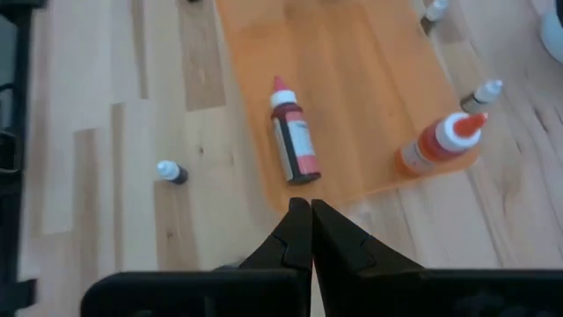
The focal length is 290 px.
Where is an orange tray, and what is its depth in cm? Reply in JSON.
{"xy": [347, 47], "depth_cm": 34.4}
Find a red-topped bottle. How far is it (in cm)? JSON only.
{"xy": [300, 163], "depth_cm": 27.2}
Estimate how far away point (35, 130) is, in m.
0.33
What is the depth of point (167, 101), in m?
0.33
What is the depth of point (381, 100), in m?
0.33
